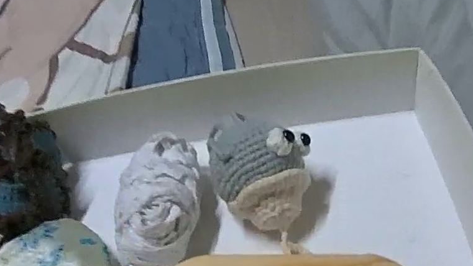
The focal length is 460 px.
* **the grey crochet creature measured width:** 0.051m
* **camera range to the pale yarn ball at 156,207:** 0.224m
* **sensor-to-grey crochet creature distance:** 0.228m
